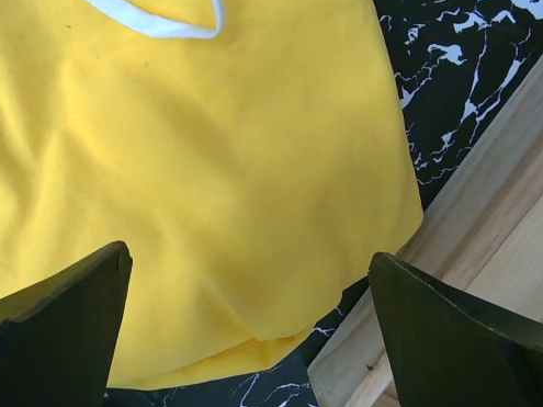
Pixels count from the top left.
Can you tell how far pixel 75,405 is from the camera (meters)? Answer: Estimated at 0.103 m.
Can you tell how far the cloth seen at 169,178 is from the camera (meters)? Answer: Estimated at 0.211 m.
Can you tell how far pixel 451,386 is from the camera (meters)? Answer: Estimated at 0.092 m.
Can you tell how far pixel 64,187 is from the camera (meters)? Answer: Estimated at 0.210 m.
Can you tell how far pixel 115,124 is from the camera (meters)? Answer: Estimated at 0.208 m.
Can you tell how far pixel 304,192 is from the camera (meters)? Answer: Estimated at 0.206 m.
